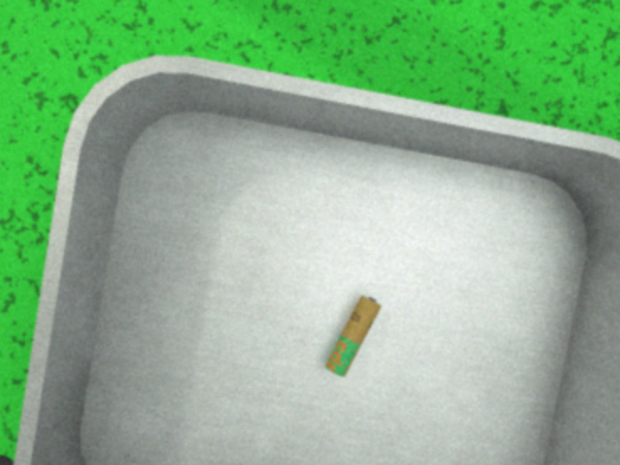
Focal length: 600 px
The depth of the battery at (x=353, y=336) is 36.2 centimetres.
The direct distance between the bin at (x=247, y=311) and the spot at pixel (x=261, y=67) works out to 15.0 centimetres.
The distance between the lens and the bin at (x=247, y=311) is 37.2 centimetres.
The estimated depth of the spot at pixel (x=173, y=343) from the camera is 36.9 centimetres.
